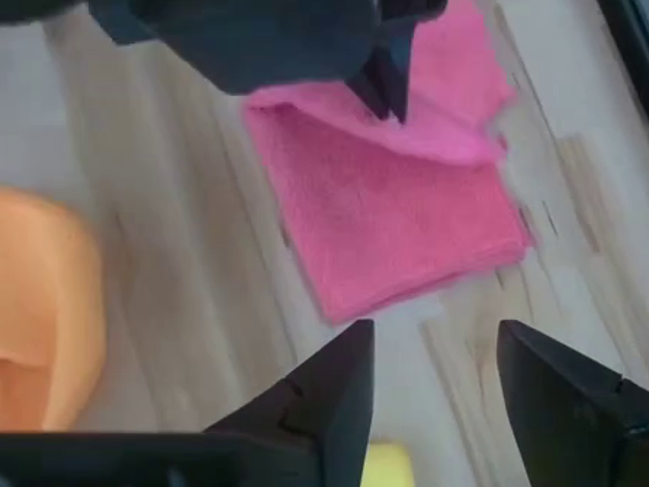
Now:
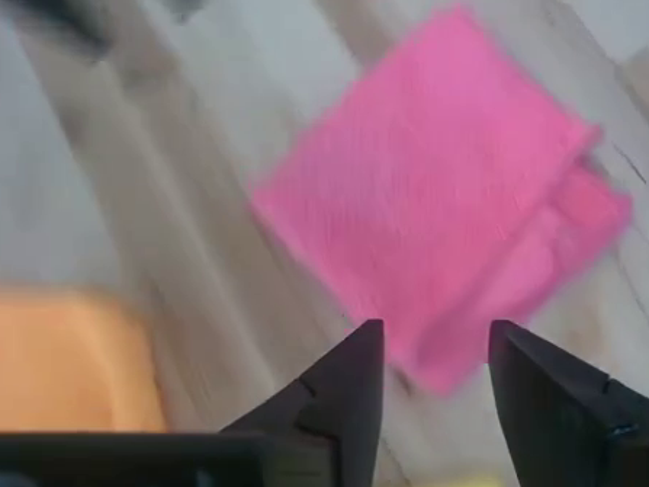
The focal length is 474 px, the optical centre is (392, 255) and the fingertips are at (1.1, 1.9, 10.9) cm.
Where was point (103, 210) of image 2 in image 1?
[76, 123]
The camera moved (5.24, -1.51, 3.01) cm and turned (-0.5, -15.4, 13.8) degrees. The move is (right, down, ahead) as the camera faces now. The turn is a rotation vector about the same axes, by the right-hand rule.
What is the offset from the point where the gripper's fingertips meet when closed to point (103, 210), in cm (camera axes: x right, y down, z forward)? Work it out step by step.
Same point in image 1: (76, 123)
Lens distortion: small
Corrected for the turn = (76, 123) rotated by (0.5, 15.4, -13.8) degrees = (215, 191)
Shift in x = 215 - 103 = 112 px
Pixels from centre = 215 - 392 = -177 px
Depth = (focal length * move right - pixels from centre * move ahead) / shift = (474 * 5.24 - (-177) * 3.01) / 112 = (2483.76 - (-532.77)) / 112 = 3016.53 / 112 = 26.9 cm
Right of the camera ~ -16.6 cm
Down from the camera ~ -2.6 cm
Offset = (right, down, depth) - fingertips = (-16.6, -2.6, 26.9) - (1.1, 1.9, 10.9) = (-17.7, -4.5, 16.0) cm
Between the fingers? no
